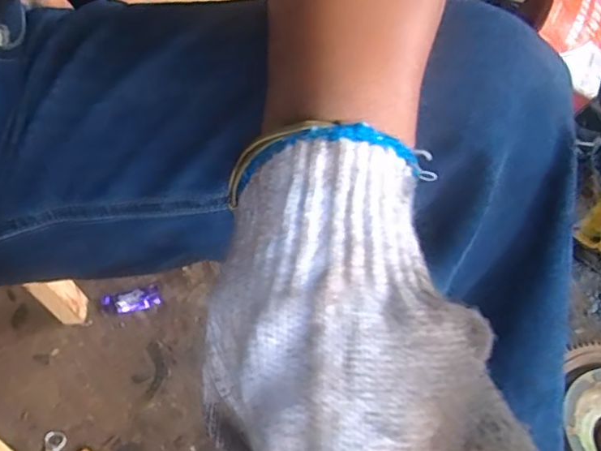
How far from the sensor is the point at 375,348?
0.379ft

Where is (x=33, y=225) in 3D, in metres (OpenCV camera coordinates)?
(-0.152, 0.000, 0.319)

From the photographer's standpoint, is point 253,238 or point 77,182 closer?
point 253,238

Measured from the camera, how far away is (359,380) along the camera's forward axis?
0.113m

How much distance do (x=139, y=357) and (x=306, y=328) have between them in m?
0.576

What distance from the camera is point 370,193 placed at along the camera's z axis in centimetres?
14.0

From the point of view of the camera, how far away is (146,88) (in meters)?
0.298

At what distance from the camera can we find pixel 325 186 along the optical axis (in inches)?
5.52

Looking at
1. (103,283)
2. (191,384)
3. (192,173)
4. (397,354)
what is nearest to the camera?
(397,354)

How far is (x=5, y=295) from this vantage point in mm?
657

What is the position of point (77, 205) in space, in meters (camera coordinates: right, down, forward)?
(-0.124, -0.011, 0.311)

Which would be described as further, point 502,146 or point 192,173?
point 192,173

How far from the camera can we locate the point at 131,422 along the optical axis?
59.4 cm

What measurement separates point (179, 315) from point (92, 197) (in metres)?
0.411

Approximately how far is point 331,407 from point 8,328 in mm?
637

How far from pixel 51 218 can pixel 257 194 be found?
209 mm

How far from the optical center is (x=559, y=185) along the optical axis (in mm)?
273

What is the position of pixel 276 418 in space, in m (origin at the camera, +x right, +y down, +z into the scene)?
(-0.005, 0.039, 0.114)

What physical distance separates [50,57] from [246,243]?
0.232 m

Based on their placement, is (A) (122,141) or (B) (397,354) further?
(A) (122,141)

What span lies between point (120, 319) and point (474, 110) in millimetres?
548

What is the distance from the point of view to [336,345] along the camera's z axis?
0.378 ft

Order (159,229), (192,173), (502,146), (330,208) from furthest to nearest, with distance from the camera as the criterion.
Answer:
(159,229) → (192,173) → (502,146) → (330,208)
